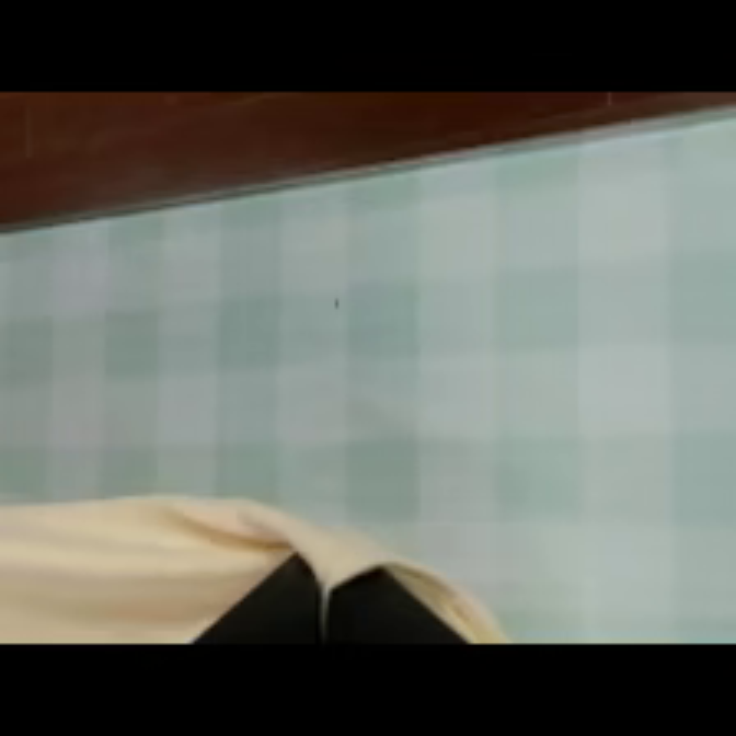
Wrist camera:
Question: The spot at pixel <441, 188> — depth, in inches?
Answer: Roughly 15.3 inches from the viewpoint.

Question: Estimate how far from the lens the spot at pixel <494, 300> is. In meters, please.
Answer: 0.377 meters.

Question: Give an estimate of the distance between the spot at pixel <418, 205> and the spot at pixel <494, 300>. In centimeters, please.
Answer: roughly 6.5 centimeters

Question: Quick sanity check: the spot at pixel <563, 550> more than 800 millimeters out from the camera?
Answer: No

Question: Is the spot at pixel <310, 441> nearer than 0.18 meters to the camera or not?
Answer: No

